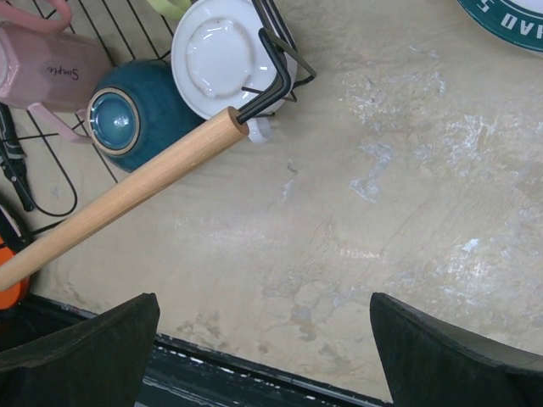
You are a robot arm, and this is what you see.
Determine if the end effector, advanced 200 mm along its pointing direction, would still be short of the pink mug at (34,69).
Yep.
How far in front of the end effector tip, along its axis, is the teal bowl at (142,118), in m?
Still 0.216 m.
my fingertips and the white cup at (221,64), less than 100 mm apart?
Nope.
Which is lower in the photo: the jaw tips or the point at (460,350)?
The point at (460,350) is lower in the photo.
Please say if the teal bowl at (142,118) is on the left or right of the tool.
Left.
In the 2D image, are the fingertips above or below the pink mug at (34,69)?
In the 2D image, the fingertips are below the pink mug at (34,69).
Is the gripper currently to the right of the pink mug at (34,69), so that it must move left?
Yep.
